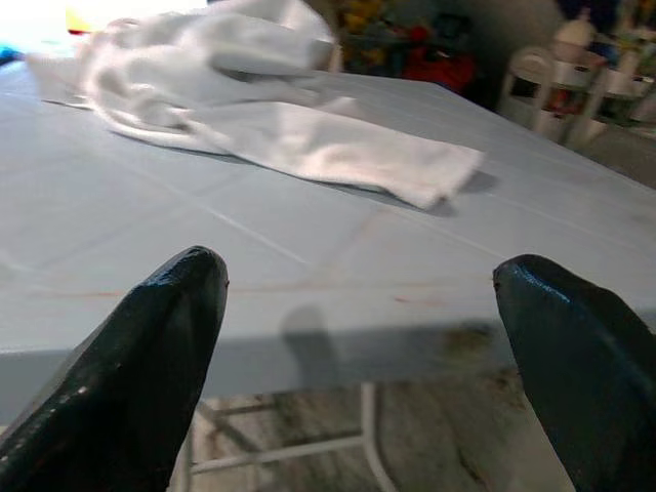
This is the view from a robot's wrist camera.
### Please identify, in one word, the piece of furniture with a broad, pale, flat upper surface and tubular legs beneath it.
Table

### what depth is the white cloth located at 246,92 at
0.358m

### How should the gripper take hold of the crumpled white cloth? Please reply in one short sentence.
Pinch a raised fold gently between the fingers and lift slowly.

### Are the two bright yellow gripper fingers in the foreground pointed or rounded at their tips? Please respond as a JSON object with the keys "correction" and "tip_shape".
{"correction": "The gripper fingers are black, not bright yellow.", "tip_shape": "rounded"}

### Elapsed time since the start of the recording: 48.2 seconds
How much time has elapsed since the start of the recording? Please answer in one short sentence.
The elapsed time is 48.2 seconds.

